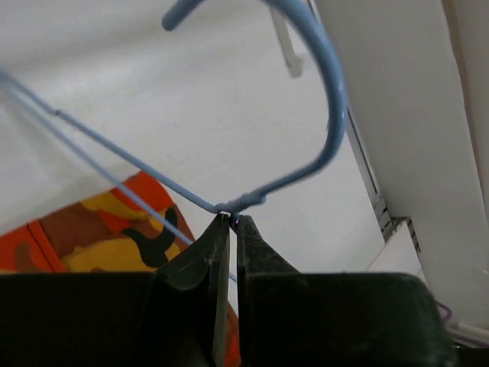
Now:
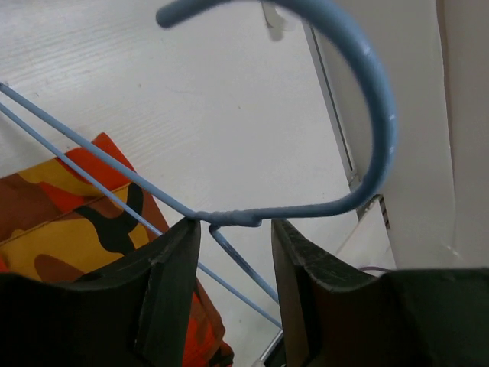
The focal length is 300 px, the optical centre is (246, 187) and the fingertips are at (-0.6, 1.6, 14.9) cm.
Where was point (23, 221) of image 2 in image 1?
[83, 240]
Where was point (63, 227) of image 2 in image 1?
[113, 245]
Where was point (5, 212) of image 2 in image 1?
[70, 233]
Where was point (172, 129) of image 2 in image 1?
[202, 160]
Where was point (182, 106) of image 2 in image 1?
[211, 140]
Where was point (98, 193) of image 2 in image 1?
[141, 217]
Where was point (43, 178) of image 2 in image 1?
[100, 205]
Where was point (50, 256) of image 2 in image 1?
[102, 269]
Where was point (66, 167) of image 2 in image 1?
[118, 196]
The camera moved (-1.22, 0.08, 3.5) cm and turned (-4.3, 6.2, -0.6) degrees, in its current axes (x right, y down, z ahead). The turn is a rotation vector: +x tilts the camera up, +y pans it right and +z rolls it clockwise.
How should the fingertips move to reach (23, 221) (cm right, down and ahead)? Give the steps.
Same point in image 1: (83, 240)
Lens distortion: small
Without the rotation = (83, 240) rotated by (4.3, -6.2, 0.6) degrees = (40, 218)
Disparity in x = 40 − 23 = 17 px
Pixels from centre = 40 − 246 = -206 px
Depth = (focal length × move right − pixels from centre × move ahead) / disparity = (300 × (-1.22) − (-206) × 3.5) / 17 = (-366 − (-721)) / 17 = 355 / 17 = 20.9 cm
Right of the camera ≈ -15.8 cm
Down from the camera ≈ 2.4 cm
Offset = (right, down, depth) − fingertips = (-15.8, 2.4, 20.9) − (-0.6, 1.6, 14.9) = (-15.2, 0.8, 6.0) cm
If I closed now, would that point be between the fingertips? no
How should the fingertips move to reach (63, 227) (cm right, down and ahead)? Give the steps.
Same point in image 1: (113, 245)
Lens distortion: small, but the shift is too small to rely on once the turn is undone
Depth by eye ≈ 22.1 cm
Right of the camera = (x − centre x) × depth / focal length = (63 − 246) × 22.1 / 300 = -13.5 cm
Down from the camera = (y − centre y) × depth / focal length = (227 − 187) × 22.1 / 300 = 2.9 cm
Offset = (right, down, depth) − fingertips = (-13.5, 2.9, 22.1) − (-0.6, 1.6, 14.9) = (-12.9, 1.3, 7.2) cm
If I closed now, would that point be between the fingertips? no
